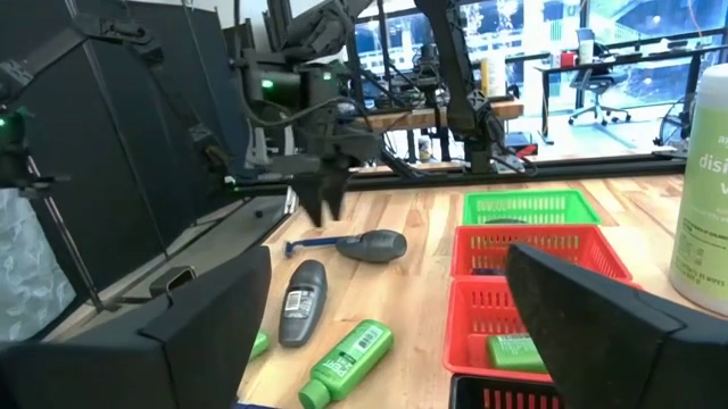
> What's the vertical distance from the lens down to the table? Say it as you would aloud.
twenty-seven centimetres
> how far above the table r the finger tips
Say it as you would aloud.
twenty-one centimetres
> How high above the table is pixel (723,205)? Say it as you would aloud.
eleven centimetres
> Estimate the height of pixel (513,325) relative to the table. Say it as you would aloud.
two centimetres
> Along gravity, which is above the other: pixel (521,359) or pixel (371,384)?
pixel (521,359)
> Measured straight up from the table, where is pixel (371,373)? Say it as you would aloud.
zero centimetres
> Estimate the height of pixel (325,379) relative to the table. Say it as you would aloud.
three centimetres
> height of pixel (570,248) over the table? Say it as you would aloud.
three centimetres
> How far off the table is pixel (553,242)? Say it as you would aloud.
four centimetres
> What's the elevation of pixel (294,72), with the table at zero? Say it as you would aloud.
twenty-six centimetres
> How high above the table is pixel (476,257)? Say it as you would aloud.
two centimetres
